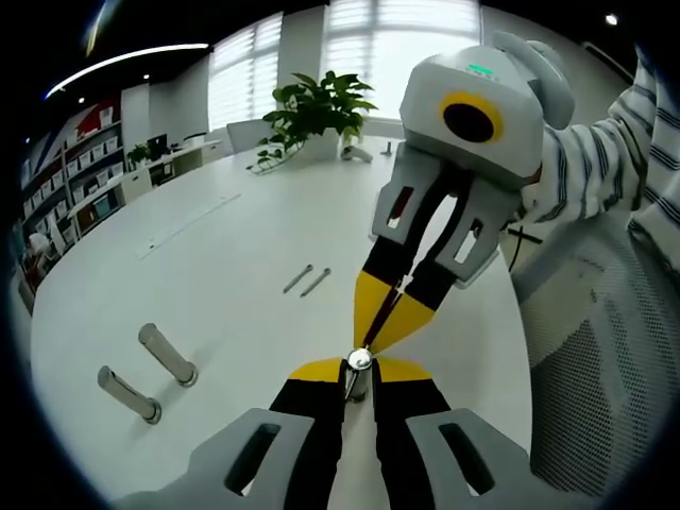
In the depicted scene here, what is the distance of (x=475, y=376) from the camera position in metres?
0.159

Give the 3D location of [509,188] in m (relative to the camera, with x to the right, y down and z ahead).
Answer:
(0.087, -0.040, 0.101)

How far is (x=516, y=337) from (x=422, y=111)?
0.235 meters

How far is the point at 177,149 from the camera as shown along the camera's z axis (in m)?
2.337

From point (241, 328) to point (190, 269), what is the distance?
14.5cm

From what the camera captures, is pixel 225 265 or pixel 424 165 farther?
pixel 225 265

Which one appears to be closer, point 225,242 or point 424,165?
point 424,165

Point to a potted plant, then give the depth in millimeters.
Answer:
[320, 104], 650 millimeters

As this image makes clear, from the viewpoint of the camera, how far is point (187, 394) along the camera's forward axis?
0.125m

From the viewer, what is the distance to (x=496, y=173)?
0.095 metres

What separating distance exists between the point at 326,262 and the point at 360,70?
2.534m

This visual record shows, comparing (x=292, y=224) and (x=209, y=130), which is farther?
(x=209, y=130)

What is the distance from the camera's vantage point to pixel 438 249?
0.117m

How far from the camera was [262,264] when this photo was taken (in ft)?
0.896

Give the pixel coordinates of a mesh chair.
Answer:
[595,352]

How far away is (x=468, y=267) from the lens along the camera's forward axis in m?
0.108

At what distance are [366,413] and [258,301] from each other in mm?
155

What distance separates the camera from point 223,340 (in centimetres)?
17.7

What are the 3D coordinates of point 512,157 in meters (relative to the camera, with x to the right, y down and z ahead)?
(0.071, -0.046, 0.076)

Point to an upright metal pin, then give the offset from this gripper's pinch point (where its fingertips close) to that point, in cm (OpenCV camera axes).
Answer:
(360, 362), offset (0.0, -0.3, -0.2)
